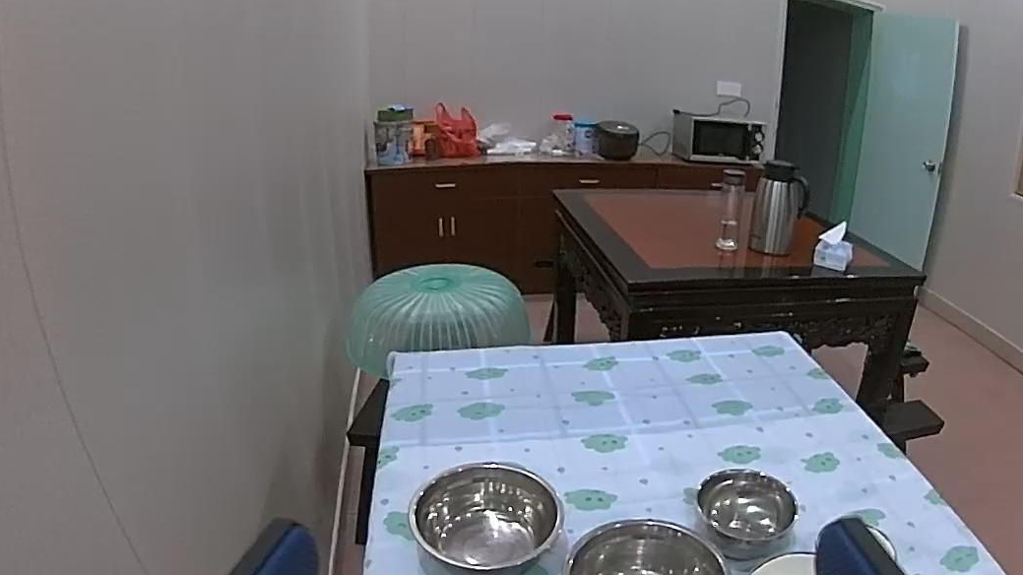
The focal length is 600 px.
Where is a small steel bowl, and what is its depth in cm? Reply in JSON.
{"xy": [484, 521], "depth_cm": 73.1}
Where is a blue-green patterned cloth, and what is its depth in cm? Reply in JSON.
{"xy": [621, 423], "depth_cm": 92.7}
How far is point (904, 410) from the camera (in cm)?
162.8
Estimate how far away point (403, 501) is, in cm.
75.4
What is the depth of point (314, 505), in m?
1.37
